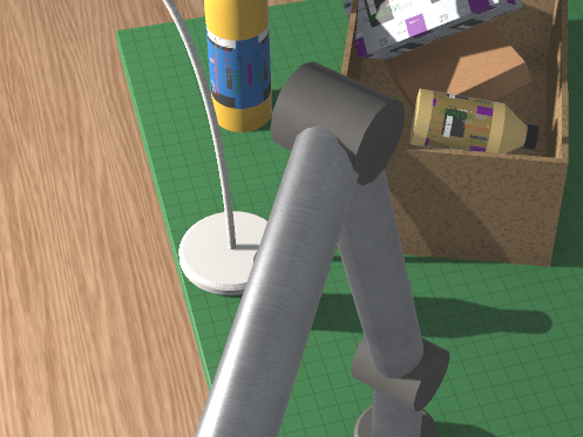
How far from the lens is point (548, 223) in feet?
5.26

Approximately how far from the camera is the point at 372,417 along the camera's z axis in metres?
1.44

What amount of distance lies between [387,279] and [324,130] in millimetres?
227

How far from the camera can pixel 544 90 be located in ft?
6.11

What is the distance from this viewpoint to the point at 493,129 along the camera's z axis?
160.5cm

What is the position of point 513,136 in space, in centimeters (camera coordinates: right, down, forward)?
(25.2, -9.3, 161.6)

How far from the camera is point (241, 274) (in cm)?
163.3

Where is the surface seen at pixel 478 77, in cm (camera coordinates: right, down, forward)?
(22.0, -16.6, 167.8)

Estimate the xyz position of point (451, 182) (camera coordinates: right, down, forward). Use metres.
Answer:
(0.177, -0.040, 1.577)

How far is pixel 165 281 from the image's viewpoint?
2.81m

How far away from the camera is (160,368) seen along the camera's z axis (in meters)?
2.66

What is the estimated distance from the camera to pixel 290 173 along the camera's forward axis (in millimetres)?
980

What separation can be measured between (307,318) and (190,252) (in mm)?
734

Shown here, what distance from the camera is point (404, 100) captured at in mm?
1854

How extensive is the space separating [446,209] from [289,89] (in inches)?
25.04
